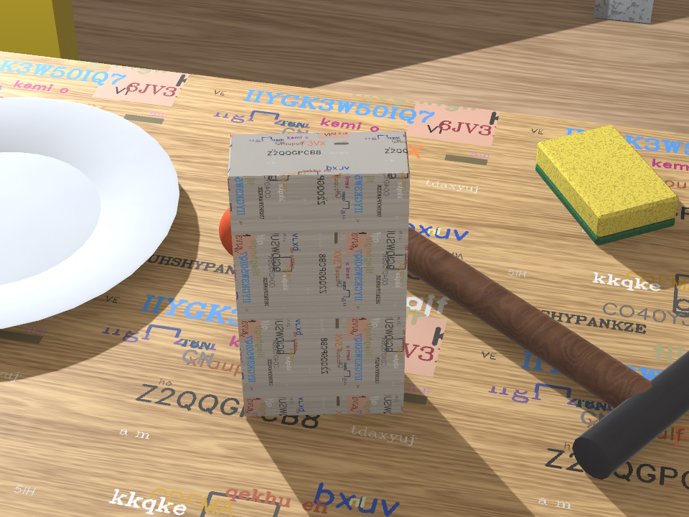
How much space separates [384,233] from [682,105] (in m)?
2.036

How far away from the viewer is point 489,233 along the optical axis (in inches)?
38.55

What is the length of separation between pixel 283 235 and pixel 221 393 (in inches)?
5.61

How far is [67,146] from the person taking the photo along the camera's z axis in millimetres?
1045

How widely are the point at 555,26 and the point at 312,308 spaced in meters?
2.206

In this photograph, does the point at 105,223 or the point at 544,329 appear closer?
the point at 544,329

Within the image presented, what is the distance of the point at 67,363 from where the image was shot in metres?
0.886

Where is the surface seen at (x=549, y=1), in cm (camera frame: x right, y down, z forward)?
(41.6, -52.1, 298.0)

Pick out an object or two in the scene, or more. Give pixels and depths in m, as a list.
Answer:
- hammer (568, 356): 0.857 m

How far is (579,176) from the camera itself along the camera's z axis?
98.5 centimetres

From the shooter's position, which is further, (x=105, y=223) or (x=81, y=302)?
(x=105, y=223)

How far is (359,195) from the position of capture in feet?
2.455

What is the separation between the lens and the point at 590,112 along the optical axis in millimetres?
2676

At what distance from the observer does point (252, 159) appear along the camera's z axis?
0.751 m

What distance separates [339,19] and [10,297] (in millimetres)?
2085

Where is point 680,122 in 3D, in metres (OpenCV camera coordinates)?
(0.606, -0.246, 2.649)

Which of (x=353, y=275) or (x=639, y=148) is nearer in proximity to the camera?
(x=353, y=275)

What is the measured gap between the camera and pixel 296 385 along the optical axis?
2.739 feet
